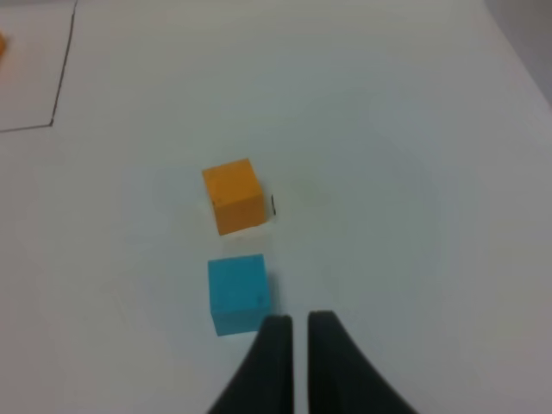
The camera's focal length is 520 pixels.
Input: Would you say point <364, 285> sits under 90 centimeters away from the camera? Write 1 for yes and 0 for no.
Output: 1
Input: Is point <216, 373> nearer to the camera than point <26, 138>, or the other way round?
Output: point <216, 373>
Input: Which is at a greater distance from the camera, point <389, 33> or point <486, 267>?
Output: point <389, 33>
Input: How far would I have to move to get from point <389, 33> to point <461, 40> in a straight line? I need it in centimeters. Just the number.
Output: 7.8
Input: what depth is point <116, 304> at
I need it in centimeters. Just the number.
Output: 38.8
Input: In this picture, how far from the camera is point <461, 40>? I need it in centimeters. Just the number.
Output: 57.9
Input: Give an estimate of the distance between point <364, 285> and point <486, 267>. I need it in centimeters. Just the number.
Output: 9.4
